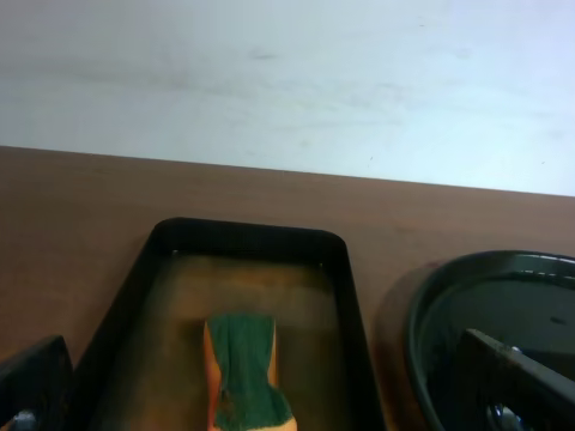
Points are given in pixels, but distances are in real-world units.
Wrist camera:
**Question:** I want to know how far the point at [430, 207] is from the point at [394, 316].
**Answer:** 25.9 centimeters.

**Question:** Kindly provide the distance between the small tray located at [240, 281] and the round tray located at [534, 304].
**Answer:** 29.3 centimeters.

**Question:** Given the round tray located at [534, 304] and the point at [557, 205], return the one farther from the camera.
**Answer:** The point at [557, 205].

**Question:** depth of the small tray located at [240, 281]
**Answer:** 37.5 centimeters.

